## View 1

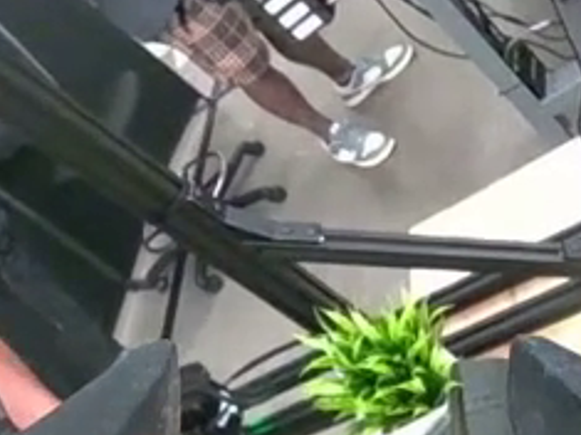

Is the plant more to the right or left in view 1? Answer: Right.
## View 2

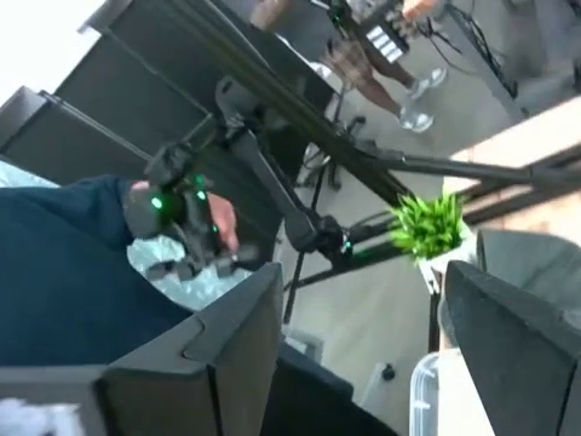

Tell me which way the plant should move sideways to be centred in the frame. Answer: Left.
